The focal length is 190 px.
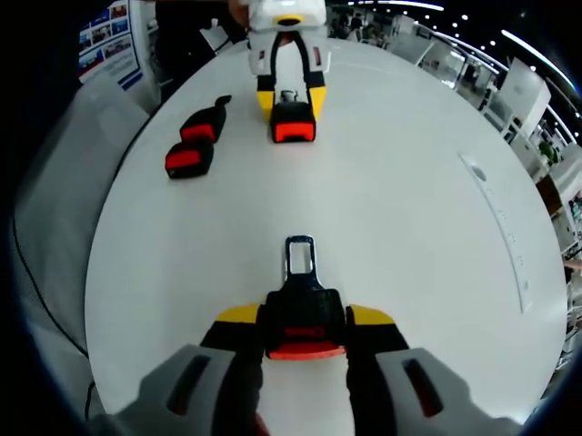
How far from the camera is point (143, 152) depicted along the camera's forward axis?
21.6 centimetres

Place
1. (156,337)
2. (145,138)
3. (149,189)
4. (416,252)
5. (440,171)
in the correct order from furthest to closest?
(145,138), (440,171), (149,189), (416,252), (156,337)

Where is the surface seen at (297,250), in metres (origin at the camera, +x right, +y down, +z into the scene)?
(0.001, 0.022, 0.149)

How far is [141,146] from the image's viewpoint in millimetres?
224

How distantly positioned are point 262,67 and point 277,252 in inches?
8.18

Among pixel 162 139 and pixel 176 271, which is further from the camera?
pixel 162 139

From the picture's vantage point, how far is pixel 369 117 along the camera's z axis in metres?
0.26

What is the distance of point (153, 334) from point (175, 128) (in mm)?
294

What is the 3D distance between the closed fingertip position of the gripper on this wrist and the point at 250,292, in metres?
0.04

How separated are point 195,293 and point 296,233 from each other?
0.312 ft

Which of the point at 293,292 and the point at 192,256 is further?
the point at 192,256

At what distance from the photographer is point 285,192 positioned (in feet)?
0.58

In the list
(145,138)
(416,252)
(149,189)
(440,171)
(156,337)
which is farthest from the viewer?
(145,138)

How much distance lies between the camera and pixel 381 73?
0.44 m

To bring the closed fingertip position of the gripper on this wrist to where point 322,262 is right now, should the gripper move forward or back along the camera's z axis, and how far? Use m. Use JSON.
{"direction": "forward", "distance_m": 0.020}

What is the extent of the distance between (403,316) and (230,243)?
15.3cm

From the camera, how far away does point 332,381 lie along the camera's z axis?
100mm

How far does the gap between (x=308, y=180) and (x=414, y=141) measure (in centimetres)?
19.6

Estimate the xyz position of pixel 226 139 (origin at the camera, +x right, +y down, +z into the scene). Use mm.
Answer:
(-90, -106, 219)

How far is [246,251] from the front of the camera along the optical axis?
148 mm

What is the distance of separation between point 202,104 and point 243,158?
0.21 metres

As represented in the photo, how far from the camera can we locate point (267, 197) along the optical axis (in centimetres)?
17.4

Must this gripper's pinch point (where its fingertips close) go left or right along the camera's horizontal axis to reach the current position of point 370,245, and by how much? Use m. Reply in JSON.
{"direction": "right", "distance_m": 0.058}

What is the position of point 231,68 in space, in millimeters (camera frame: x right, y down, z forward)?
(-195, -457, 410)

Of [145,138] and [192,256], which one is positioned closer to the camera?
[192,256]

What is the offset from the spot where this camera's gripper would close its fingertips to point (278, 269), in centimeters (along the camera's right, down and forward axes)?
(-1.8, -2.6, 1.6)

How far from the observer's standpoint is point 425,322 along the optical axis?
119mm
